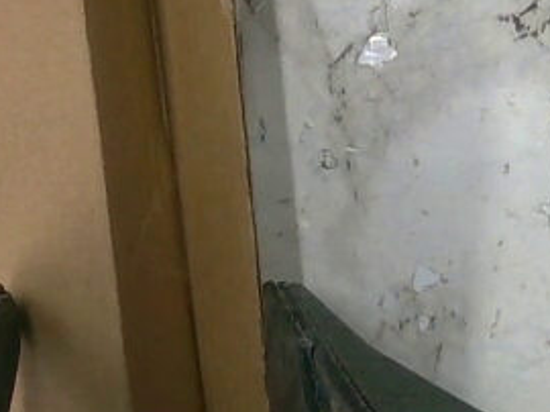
> Compare the depth of the surface at column 163, row 302 and the surface at column 288, row 323. Which is farther?
The surface at column 163, row 302 is farther.
> Determine the distance from the surface at column 288, row 329 to the surface at column 386, row 25.
I'd say 2.6 inches.
> Does the surface at column 514, row 137 or the surface at column 288, row 329 sit farther from the camera?
The surface at column 514, row 137 sits farther back.
> Guess how far the surface at column 424, row 300 is from the lens.
Close to 6.1 inches.
> Along the viewing direction, how far away is the surface at column 502, row 313?
Somewhere near 6.0 inches.
> What's the distance to the surface at column 386, row 25 from the camera position?
Roughly 6.1 inches from the viewpoint.
> How much is the distance from the surface at column 514, row 137 to the surface at column 163, row 302?
About 2.8 inches, straight-line.
